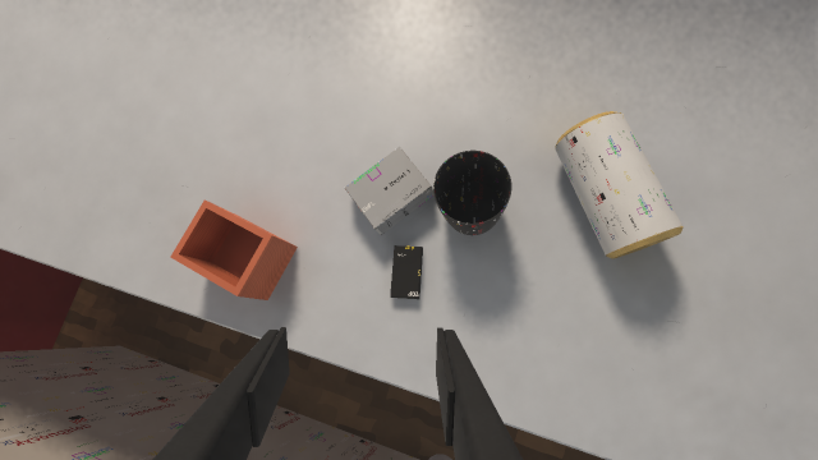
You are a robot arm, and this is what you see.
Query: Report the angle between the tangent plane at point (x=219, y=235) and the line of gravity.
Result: 1 degree
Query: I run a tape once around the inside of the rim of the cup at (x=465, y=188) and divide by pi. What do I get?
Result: 66 millimetres
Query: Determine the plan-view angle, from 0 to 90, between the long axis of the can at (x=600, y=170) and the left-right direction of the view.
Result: 71 degrees
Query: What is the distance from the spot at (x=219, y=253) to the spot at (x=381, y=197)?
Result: 194 millimetres
